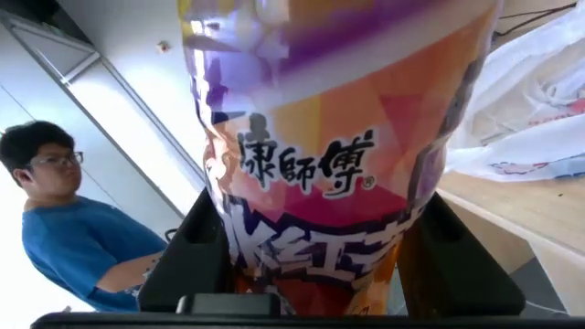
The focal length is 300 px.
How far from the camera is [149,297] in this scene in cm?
6.5

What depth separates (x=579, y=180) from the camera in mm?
312

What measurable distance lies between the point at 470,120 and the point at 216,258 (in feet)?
1.926

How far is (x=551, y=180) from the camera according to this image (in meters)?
0.333

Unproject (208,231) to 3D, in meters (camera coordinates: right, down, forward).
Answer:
(-0.024, 0.019, 0.087)

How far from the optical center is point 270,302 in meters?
0.062

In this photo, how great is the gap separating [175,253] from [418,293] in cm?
6.8

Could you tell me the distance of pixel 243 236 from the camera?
0.239 feet

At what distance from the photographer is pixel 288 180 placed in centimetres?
6.1

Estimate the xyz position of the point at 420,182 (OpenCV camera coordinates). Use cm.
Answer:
(3.0, 0.4, 6.7)

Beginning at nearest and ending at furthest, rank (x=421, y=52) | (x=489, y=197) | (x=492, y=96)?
(x=421, y=52) → (x=489, y=197) → (x=492, y=96)

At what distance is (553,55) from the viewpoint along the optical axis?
455 millimetres

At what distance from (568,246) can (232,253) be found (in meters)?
0.329

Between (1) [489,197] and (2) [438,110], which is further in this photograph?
(1) [489,197]

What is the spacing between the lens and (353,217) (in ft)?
0.217

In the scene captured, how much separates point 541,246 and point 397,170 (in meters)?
0.318

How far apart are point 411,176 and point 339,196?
17 mm

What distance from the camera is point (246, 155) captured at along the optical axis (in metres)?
0.062

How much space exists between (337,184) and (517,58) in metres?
0.581

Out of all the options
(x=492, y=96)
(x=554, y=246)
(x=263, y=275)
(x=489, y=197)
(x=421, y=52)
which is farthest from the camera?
(x=492, y=96)

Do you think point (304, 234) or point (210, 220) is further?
point (210, 220)

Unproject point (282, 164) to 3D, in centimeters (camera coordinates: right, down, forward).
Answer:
(-0.2, 0.0, 6.0)

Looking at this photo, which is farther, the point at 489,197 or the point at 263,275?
the point at 489,197
